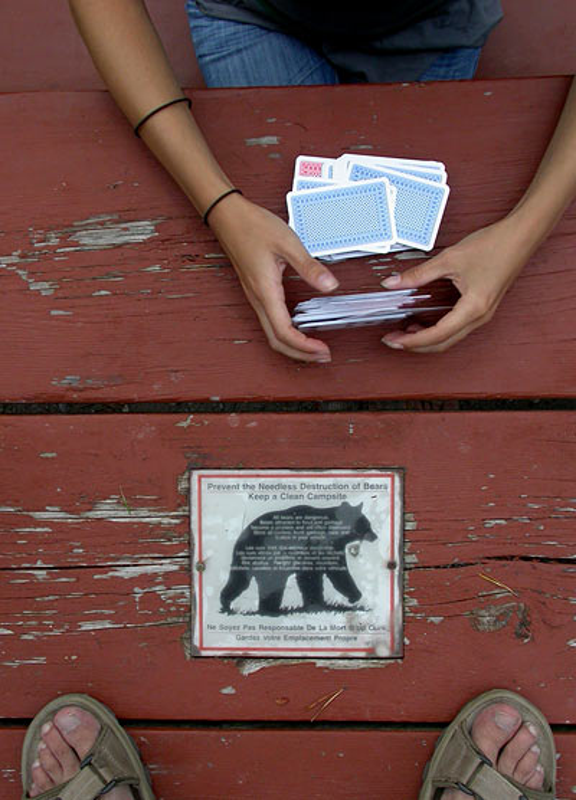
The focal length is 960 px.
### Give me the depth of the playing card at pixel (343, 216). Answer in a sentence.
The playing card at pixel (343, 216) is at a depth of 79.2 centimetres.

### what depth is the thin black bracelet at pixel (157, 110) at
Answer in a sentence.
The estimated depth of the thin black bracelet at pixel (157, 110) from the camera is 76.6 centimetres.

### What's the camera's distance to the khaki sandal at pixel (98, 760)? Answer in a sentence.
The camera is separated from the khaki sandal at pixel (98, 760) by 83.6 centimetres.

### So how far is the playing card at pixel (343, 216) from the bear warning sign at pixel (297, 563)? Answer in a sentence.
The actual distance between the playing card at pixel (343, 216) and the bear warning sign at pixel (297, 563) is close to 29.5 centimetres.

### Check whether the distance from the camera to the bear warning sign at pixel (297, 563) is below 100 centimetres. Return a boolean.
true

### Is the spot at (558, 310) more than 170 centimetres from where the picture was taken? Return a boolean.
false

